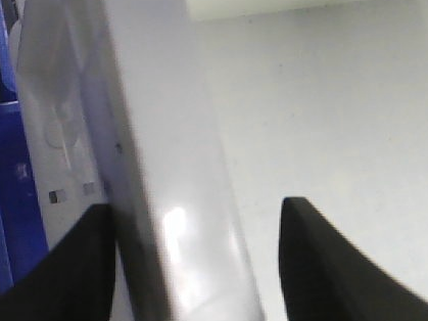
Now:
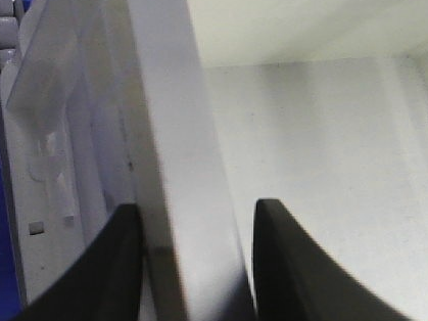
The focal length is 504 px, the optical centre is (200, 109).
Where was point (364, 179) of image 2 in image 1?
[410, 120]
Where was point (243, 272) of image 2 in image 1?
moved
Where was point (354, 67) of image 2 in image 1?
out of view
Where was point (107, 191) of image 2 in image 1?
moved
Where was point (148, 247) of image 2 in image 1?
on the gripper
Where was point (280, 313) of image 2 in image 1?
on the gripper
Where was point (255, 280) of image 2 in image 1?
on the gripper
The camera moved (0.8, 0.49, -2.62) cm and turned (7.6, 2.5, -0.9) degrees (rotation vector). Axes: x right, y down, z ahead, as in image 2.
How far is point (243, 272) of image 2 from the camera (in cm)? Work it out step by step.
Match in image 1: it moved, so can't triangulate
Depth by eye ≈ 9.8 cm
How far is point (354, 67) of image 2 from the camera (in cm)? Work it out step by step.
Match in image 1: out of view, so can't triangulate
Depth by eye ≈ 45.4 cm
